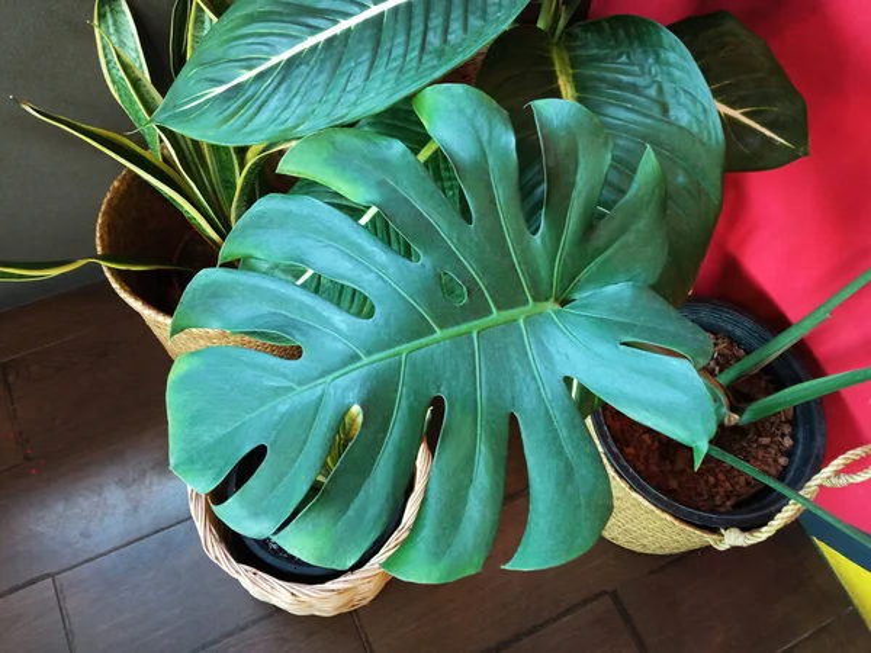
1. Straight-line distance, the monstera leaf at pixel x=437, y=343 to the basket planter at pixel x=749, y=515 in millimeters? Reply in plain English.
The monstera leaf at pixel x=437, y=343 and the basket planter at pixel x=749, y=515 are 444 mm apart.
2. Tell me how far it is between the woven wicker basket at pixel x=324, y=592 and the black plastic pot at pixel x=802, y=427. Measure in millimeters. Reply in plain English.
Going straight from the woven wicker basket at pixel x=324, y=592 to the black plastic pot at pixel x=802, y=427 covers 510 mm.
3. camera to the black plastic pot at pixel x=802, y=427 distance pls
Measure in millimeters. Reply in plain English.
The black plastic pot at pixel x=802, y=427 has a depth from the camera of 1094 mm.
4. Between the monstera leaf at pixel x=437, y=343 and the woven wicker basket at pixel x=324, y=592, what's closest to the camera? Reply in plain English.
Comparing the monstera leaf at pixel x=437, y=343 and the woven wicker basket at pixel x=324, y=592, the smaller distance from the camera belongs to the monstera leaf.
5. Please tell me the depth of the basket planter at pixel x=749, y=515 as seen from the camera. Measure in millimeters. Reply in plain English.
Looking through the camera, the basket planter at pixel x=749, y=515 is about 1051 mm away.
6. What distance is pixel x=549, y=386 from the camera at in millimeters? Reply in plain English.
The depth of pixel x=549, y=386 is 777 mm.
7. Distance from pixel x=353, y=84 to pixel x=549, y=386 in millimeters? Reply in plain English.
distance from pixel x=549, y=386 to pixel x=353, y=84 is roughly 279 mm
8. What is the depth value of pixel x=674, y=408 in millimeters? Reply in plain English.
In camera coordinates, pixel x=674, y=408 has a depth of 744 mm.
